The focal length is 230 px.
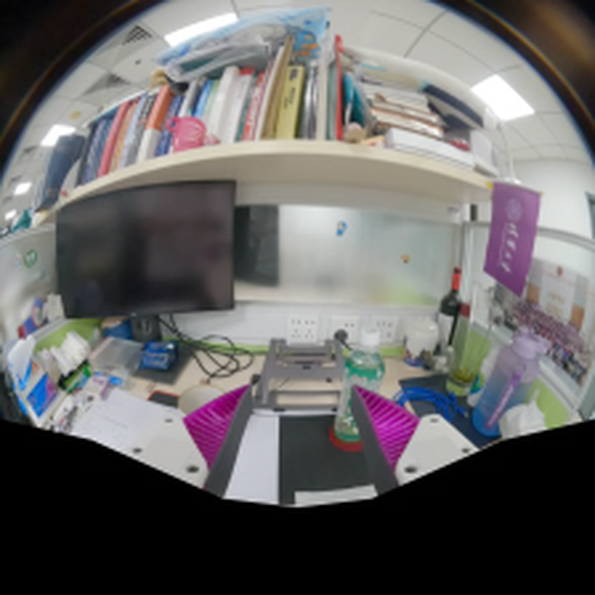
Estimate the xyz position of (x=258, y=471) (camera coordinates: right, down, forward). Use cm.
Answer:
(-6.2, 27.7, 28.6)

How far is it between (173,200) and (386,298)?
616mm

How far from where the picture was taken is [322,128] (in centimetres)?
31.6

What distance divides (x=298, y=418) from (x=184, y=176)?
554mm

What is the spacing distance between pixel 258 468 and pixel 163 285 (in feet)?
1.49

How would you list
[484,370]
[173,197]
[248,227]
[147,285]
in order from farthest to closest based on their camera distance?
[248,227] → [147,285] → [173,197] → [484,370]

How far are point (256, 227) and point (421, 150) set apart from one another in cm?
43.6

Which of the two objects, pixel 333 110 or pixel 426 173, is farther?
pixel 426 173

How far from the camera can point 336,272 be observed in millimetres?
617

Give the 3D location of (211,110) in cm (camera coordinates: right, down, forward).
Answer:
(-17.7, -37.9, 32.7)

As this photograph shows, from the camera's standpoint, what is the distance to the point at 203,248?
0.51 meters

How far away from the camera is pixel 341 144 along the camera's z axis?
299mm

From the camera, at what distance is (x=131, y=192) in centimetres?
39.9

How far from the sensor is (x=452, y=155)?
0.28 m

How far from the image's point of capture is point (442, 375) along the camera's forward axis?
0.52 m

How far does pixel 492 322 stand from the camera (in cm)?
40.3

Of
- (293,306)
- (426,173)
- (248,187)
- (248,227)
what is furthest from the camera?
(293,306)

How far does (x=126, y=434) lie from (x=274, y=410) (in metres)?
0.32

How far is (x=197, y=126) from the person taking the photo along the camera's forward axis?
0.958 ft

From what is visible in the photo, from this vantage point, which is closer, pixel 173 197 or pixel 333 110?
pixel 333 110

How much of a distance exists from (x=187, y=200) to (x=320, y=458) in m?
0.59

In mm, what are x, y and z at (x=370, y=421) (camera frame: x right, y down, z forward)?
(37, 63, 101)

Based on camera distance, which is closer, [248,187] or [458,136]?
[458,136]
